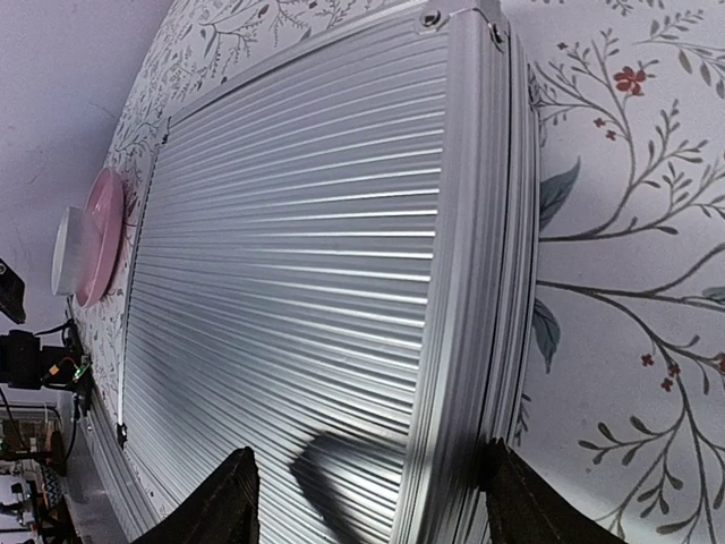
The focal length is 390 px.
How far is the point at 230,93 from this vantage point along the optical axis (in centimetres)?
17.4

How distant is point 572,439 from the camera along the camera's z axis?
10.8 cm

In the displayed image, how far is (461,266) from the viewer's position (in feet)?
0.268

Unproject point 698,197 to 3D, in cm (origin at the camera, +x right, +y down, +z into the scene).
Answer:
(11.0, -2.4, 9.2)

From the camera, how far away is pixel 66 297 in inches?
25.40

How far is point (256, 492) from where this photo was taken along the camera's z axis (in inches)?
3.57

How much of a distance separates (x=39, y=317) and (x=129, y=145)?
0.459 m

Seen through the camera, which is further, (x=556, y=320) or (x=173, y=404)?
(x=173, y=404)

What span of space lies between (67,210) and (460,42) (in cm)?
51.6

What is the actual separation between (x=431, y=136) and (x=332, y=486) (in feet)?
0.326

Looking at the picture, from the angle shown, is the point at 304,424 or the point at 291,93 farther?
the point at 291,93

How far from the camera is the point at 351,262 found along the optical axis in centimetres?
10.6

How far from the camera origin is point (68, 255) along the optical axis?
37.2 cm

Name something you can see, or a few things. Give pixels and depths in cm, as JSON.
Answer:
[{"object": "lid", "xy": [295, 283], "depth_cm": 11.9}]

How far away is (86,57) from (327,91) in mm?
727

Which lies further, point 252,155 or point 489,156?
point 252,155

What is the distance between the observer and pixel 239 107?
0.164m

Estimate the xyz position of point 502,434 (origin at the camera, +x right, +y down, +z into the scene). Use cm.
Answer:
(3.8, 4.5, 9.4)
